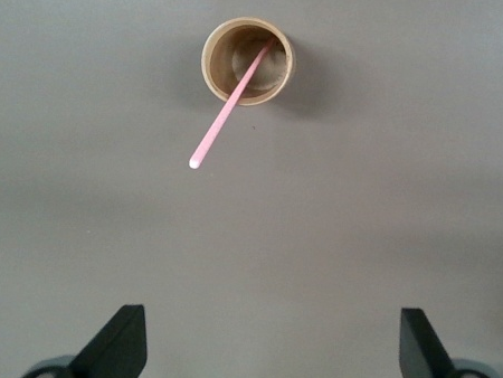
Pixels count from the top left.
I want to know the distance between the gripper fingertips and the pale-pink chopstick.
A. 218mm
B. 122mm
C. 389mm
A.
